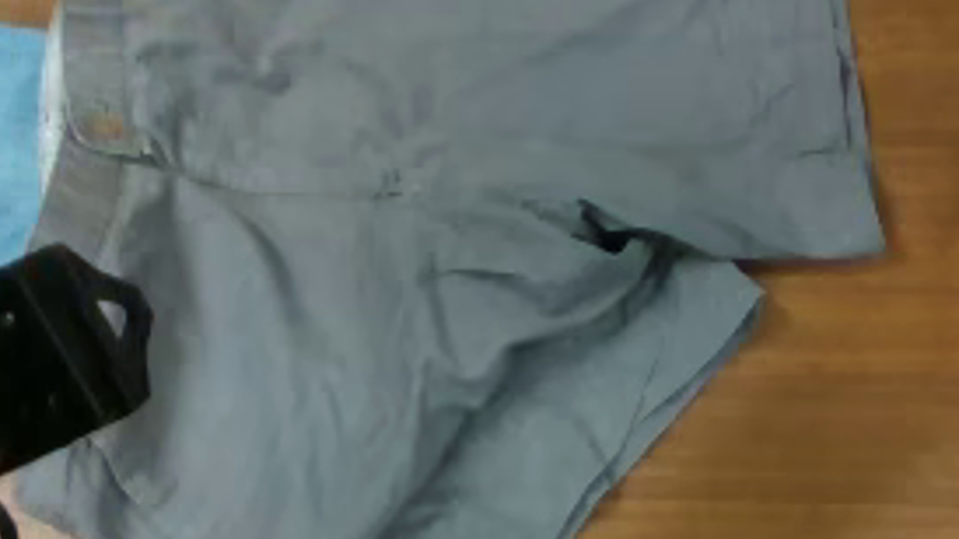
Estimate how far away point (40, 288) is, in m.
0.562
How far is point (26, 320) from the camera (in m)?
0.562
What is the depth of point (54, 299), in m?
0.568
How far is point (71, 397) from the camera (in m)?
0.569
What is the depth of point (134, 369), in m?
0.603
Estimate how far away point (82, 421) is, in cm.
57.1
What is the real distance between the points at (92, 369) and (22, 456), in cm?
4.0
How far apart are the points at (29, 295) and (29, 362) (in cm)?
2.4
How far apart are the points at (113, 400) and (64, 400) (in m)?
0.018
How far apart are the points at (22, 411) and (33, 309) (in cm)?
3.8
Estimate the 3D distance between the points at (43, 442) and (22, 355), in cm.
3.3
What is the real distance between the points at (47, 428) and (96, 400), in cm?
2.2
